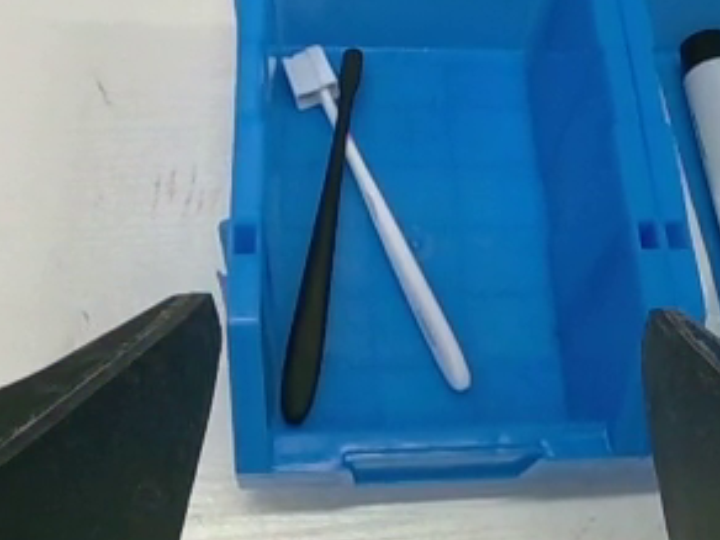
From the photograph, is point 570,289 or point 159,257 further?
point 159,257

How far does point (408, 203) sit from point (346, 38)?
0.09 meters

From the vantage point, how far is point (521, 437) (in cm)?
35.7

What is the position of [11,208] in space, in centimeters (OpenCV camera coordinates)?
(-15.4, -2.8, 44.8)

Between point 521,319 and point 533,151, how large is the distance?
8.7 centimetres

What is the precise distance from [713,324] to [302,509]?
194 millimetres

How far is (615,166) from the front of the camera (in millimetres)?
347

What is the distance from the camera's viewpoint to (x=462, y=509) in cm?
40.2

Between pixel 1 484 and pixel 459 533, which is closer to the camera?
pixel 1 484

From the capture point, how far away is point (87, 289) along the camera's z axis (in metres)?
0.43

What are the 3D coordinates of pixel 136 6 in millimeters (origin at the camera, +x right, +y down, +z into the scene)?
(-112, -134, 496)

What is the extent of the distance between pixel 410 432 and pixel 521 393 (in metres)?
0.08

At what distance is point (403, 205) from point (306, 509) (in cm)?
14.1

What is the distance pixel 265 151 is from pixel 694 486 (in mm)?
244

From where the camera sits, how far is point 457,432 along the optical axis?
360mm

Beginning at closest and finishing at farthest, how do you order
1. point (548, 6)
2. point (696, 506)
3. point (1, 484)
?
point (1, 484), point (696, 506), point (548, 6)

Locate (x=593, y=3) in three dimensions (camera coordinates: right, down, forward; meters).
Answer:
(0.092, -0.105, 0.371)

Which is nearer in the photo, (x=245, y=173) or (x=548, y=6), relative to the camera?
(x=245, y=173)

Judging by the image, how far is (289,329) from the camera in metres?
0.42

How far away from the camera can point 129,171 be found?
458 mm

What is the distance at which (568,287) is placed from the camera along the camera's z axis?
0.41 metres

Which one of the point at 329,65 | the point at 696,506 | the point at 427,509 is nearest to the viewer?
the point at 696,506

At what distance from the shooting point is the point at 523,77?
48.1 cm
